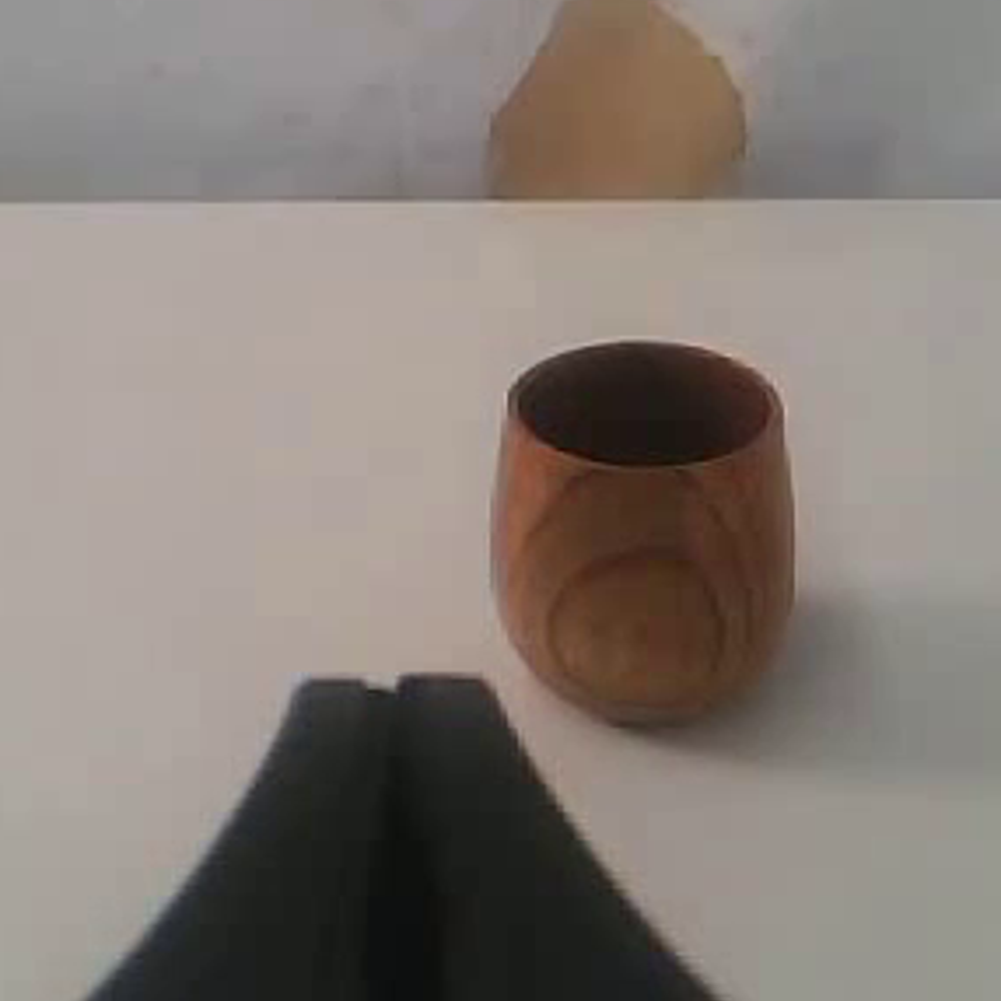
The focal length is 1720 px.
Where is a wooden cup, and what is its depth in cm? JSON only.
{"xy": [642, 498], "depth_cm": 39.4}
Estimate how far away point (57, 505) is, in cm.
53.7
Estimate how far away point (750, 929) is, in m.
0.366
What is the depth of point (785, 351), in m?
0.618
